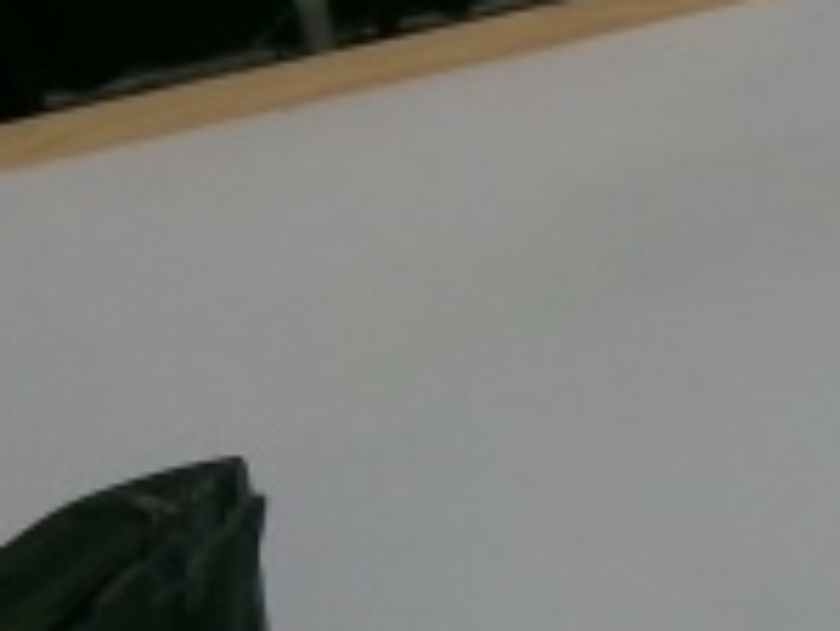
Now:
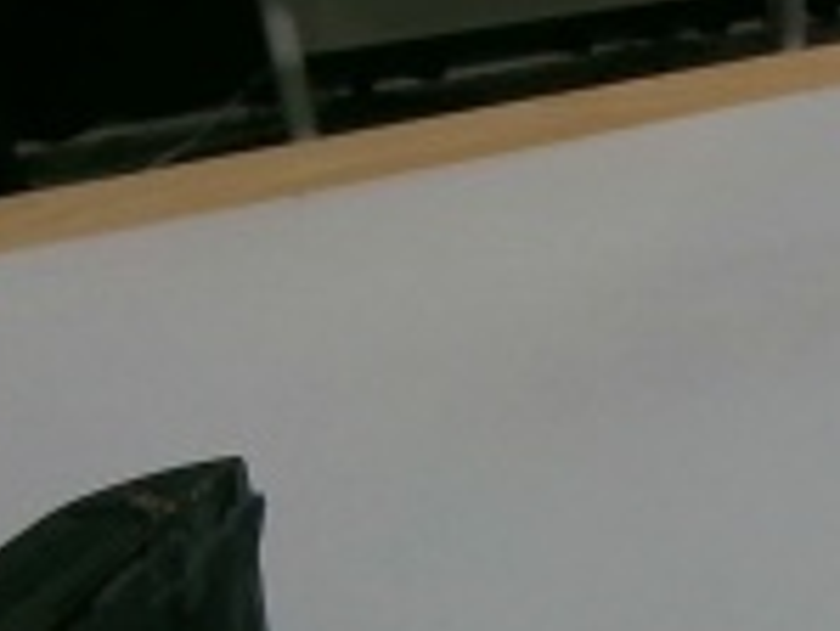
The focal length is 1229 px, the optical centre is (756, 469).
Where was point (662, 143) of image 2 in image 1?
[669, 43]
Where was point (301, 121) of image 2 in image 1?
[322, 48]
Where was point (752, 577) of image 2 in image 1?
[755, 468]
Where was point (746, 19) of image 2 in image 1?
out of view
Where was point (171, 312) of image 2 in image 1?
[168, 225]
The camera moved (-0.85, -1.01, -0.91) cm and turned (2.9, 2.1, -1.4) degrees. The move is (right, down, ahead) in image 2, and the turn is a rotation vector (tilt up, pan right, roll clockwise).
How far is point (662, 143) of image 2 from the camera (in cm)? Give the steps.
Match in image 1: (669, 43)
Lens distortion: small
Corrected for the turn = (669, 43) rotated by (-2.9, -2.1, 1.4) degrees = (635, 108)
Shift in y = 108 - 143 = -35 px
Pixels from centre = 108 - 469 = -361 px
Depth = (focal length * move down - pixels from centre * move ahead) / shift = (1229 * (-1.01) - (-361) * (-0.91)) / (-35) = (-1241.29 - 328.51) / (-35) = -1569.8 / (-35) = 44.9 cm
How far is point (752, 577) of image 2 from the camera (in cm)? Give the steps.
Match in image 1: (755, 468)
Lens distortion: small
Corrected for the turn = (755, 468) rotated by (-2.9, -2.1, 1.4) degrees = (709, 530)
Shift in y = 530 - 577 = -47 px
Pixels from centre = 530 - 469 = 61 px
Depth = (focal length * move down - pixels from centre * move ahead) / shift = (1229 * (-1.01) - 61 * (-0.91)) / (-47) = (-1241.29 - (-55.51)) / (-47) = -1185.78 / (-47) = 25.2 cm
